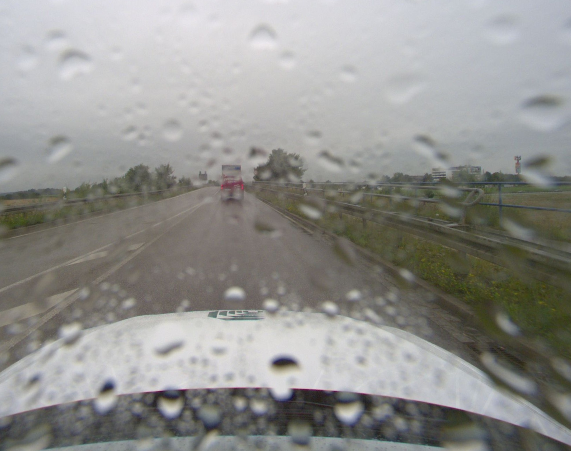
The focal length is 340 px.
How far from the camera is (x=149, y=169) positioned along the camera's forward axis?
134 ft

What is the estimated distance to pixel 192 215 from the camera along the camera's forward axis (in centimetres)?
1498

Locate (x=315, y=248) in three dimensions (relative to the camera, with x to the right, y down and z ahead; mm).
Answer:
(578, 481, 7852)

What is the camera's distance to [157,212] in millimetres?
16307

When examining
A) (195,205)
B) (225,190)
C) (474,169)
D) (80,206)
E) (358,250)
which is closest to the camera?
(358,250)

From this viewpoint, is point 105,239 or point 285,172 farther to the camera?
point 285,172

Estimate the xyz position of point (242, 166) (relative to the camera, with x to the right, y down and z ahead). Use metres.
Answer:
(-5.88, -7.59, 43.33)

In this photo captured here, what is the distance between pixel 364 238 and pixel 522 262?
4207 mm

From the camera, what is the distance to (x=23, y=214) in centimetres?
1117

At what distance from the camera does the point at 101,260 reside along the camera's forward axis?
6269mm

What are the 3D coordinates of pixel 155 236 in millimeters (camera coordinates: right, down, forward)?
(-3718, 329, 9228)

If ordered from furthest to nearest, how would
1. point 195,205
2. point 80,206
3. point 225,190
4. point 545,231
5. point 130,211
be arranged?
point 225,190 → point 195,205 → point 130,211 → point 80,206 → point 545,231

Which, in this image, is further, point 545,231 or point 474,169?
point 474,169

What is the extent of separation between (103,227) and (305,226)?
7345 millimetres

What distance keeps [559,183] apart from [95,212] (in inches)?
659

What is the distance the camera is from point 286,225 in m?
11.6

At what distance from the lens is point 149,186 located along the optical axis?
129 ft

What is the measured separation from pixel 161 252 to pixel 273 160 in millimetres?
57036

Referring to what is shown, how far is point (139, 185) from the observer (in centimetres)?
3945

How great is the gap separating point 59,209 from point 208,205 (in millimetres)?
8676

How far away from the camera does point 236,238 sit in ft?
29.5

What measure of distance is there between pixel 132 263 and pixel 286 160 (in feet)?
162

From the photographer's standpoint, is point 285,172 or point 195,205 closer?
point 195,205
